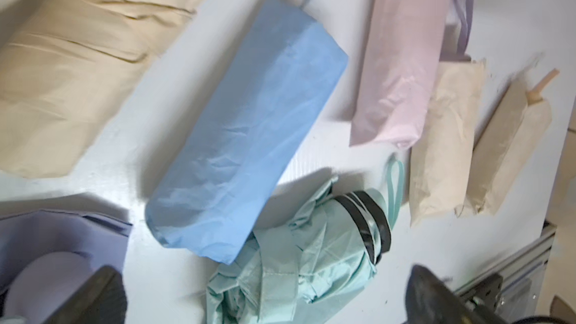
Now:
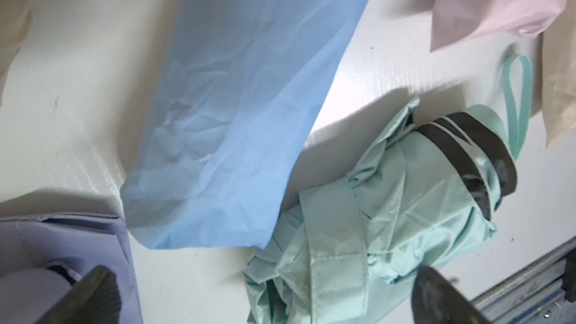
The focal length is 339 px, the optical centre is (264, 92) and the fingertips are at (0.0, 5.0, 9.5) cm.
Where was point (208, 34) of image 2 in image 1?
[238, 110]
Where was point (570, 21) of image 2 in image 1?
[424, 145]
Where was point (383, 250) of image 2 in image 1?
[309, 273]
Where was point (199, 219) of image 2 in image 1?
[206, 226]
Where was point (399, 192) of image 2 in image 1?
[322, 235]
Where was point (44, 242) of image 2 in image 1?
[76, 234]
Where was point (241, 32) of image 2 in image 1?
[258, 113]
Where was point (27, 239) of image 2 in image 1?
[64, 230]
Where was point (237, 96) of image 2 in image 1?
[247, 149]
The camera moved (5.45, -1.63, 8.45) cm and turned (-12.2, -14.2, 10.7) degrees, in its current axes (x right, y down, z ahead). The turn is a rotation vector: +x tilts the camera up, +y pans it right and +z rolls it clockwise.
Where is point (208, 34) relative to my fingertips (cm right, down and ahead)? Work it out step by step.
In image 1: (238, 110)
Lens distortion: small
With the camera's turn undone = (238, 110) rotated by (12.2, 14.2, -10.7) degrees = (320, 34)
Shift in x = 320 − 208 = 112 px
Pixels from centre = 320 − 264 = 56 px
Depth = (focal length × move right − pixels from centre × move ahead) / shift = (339 × 5.45 − 56 × 8.45) / 112 = (1847.55 − 473.2) / 112 = 1374.35 / 112 = 12.3 cm
Right of the camera = (x − centre x) × depth / focal length = (208 − 264) × 12.3 / 339 = -2.0 cm
Down from the camera = (y − centre y) × depth / focal length = (34 − 92) × 12.3 / 339 = -2.1 cm
From the fingertips = (right, down, depth) − fingertips = (-2.0, -2.1, 12.3) − (0.0, 5.0, 9.5) = (-2.0, -7.1, 2.8) cm
Between the fingers? no
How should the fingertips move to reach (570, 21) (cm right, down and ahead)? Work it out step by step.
In image 1: (424, 145)
Lens distortion: small
With the camera's turn undone = (424, 145) rotated by (12.2, 14.2, -10.7) degrees = (544, 31)
Shift in x = 544 − 570 = -26 px
Pixels from centre = 544 − 264 = 280 px
Depth = (focal length × move right − pixels from centre × move ahead) / shift = (339 × 5.45 − 280 × 8.45) / (-26) = (1847.55 − 2366) / (-26) = -518.45 / (-26) = 19.9 cm
Right of the camera ≈ 18.0 cm
Down from the camera ≈ -3.9 cm
From the fingertips = (right, down, depth) − fingertips = (18.0, -3.9, 19.9) − (0.0, 5.0, 9.5) = (18.0, -8.9, 10.4) cm
Between the fingers? no
